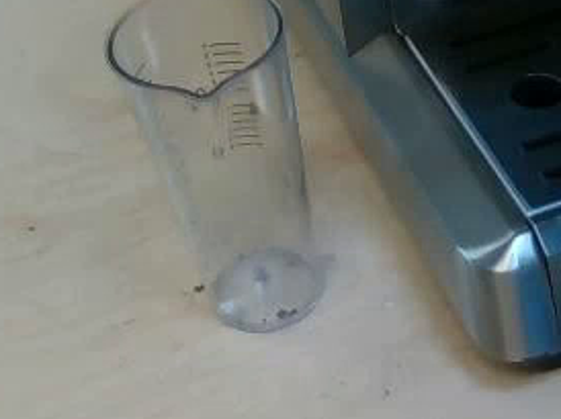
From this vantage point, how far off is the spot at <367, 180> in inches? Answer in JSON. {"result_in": 19.2}
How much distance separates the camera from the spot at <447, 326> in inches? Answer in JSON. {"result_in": 16.8}
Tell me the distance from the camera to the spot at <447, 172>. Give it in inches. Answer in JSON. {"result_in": 15.9}
